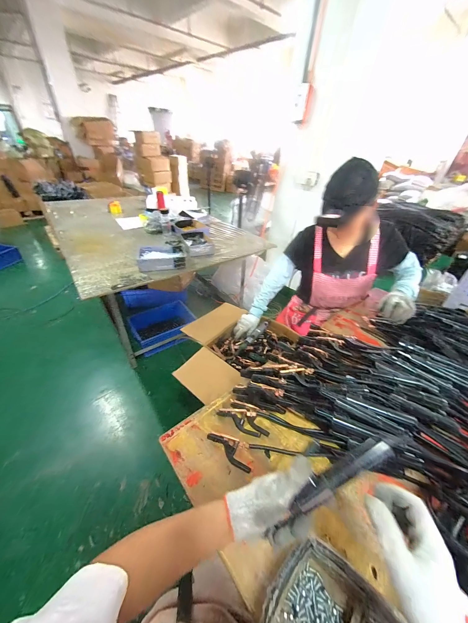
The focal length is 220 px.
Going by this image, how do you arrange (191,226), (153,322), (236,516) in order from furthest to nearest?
(153,322) → (191,226) → (236,516)

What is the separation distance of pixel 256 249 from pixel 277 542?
59.39 inches

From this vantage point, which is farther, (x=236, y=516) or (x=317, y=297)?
(x=317, y=297)

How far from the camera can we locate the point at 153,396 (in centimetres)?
151.2

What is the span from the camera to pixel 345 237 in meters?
0.891

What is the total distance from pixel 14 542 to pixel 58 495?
0.182 m

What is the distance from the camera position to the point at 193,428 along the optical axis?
22.57 inches

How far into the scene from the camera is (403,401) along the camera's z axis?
57.8cm

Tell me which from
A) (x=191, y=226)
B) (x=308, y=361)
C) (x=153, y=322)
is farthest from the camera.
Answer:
(x=153, y=322)

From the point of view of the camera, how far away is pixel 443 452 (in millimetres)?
497

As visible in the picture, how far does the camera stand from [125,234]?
1.648m

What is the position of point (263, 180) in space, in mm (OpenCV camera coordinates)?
(300, -1315, 2242)

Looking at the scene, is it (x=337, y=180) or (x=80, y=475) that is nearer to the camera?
(x=337, y=180)

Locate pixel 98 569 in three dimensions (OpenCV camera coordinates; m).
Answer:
(-0.161, 0.305, 0.265)

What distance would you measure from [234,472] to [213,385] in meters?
0.399

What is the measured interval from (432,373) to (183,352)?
1.439 metres

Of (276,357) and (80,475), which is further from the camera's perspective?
(80,475)

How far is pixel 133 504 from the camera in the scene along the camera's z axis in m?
1.062

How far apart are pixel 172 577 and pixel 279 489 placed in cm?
17.8

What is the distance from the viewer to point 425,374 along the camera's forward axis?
652 mm

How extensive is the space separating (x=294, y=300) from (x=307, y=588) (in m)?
1.044

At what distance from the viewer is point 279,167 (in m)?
2.148

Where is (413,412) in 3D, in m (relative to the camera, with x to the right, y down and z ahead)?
(0.454, 0.255, 0.566)
